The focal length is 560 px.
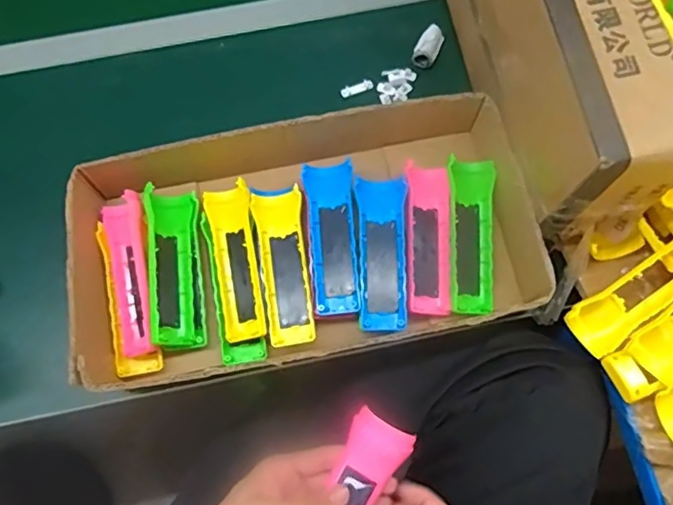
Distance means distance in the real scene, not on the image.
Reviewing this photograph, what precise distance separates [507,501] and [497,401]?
0.084m

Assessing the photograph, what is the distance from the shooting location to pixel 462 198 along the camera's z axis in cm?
56.4

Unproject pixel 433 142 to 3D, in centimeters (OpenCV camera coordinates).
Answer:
(10.6, -12.0, 61.0)

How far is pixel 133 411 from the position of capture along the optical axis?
129.6cm

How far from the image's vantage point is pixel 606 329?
0.488 meters

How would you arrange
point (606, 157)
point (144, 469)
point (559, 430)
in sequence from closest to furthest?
point (606, 157) → point (559, 430) → point (144, 469)

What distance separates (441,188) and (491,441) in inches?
9.89

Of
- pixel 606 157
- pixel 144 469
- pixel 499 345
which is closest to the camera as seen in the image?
pixel 606 157

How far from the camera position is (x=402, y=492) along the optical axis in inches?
17.70

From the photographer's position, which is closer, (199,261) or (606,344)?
(606,344)

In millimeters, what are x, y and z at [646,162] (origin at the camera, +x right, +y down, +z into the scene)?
(221, -64, 397)

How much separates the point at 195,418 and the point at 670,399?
100.4 centimetres

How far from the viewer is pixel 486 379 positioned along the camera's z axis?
20.43 inches

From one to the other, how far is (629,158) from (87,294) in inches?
18.35

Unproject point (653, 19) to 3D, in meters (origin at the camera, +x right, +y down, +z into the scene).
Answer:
(0.238, -0.175, 0.418)

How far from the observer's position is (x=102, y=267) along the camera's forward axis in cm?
54.8

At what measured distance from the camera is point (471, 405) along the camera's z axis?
0.518 meters

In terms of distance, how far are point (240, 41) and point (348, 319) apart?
0.369 m

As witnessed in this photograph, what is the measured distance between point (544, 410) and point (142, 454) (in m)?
1.007

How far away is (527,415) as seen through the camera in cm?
48.8

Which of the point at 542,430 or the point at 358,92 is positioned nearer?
the point at 542,430

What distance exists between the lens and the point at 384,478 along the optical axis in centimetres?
44.0

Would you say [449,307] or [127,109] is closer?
[449,307]
